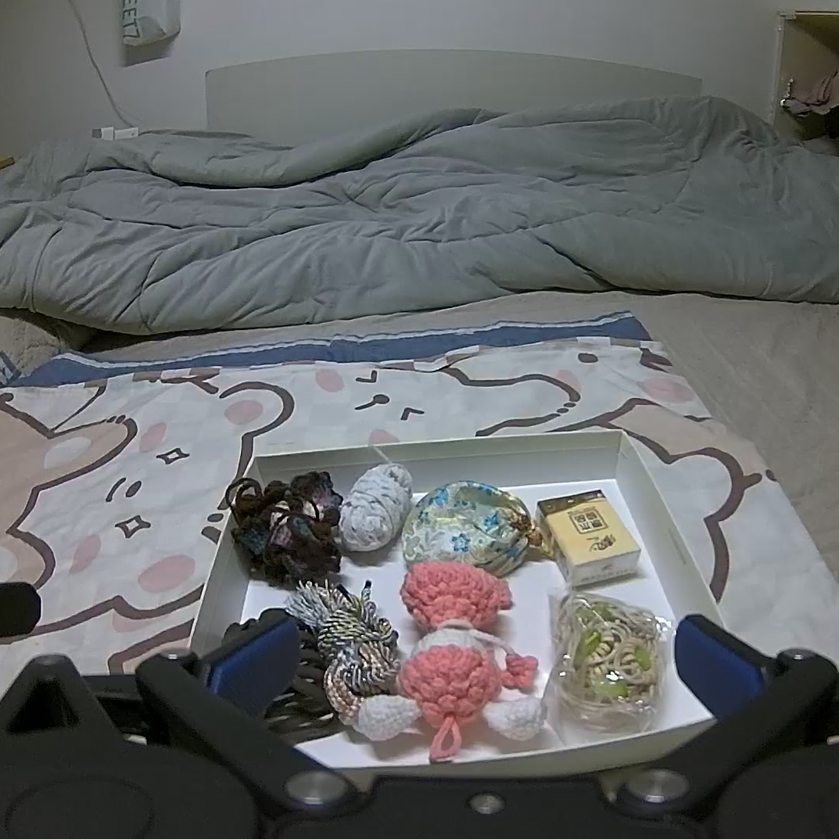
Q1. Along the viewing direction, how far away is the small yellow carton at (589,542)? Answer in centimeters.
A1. 40.5 centimeters

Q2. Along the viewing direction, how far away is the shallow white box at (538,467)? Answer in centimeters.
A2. 49.3 centimeters

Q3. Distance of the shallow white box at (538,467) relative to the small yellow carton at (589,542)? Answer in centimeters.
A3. 10.7 centimeters

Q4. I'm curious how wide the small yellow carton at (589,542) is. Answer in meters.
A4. 0.058 meters

